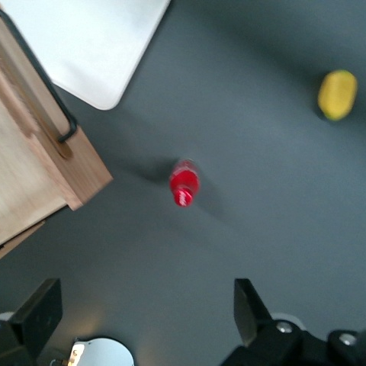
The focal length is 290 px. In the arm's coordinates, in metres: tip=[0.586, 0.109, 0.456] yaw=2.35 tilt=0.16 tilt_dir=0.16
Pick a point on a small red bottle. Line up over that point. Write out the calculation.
Small red bottle: at (183, 183)
Spot straight below the gripper: (179, 151)
Offset right in the image ~ 0.013 m
Offset up in the image ~ -0.031 m
Image right, in the arm's axes = (cos(yaw), sin(yaw)) = (cos(2.35), sin(2.35)) = (-0.703, 0.711)
Image up, in the arm's axes = (-sin(yaw), cos(yaw)) = (-0.711, -0.703)
Move = offset right * image right + offset up * image up = 0.013 * (-0.703, 0.711) + (-0.031) * (-0.711, -0.703) = (0.013, 0.031) m
Goal = tip + move = (0.586, 0.109) + (0.013, 0.031) = (0.599, 0.140) m
Length of the move = sqrt(0.013**2 + 0.031**2) = 0.034 m
Lined up before the move (within 0.02 m)? 0.034 >= 0.02, so no
